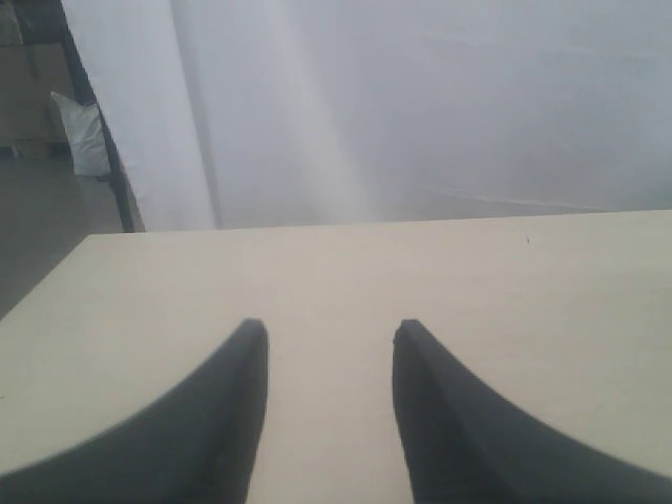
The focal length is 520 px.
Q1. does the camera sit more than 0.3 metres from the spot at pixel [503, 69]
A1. yes

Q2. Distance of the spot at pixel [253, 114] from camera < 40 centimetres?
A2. no

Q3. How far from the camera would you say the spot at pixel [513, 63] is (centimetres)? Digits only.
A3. 67.0

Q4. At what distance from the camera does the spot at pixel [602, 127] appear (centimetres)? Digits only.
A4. 71.8

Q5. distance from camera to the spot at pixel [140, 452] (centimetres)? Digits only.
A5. 6.3

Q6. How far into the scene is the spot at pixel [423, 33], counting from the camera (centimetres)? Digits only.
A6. 64.4

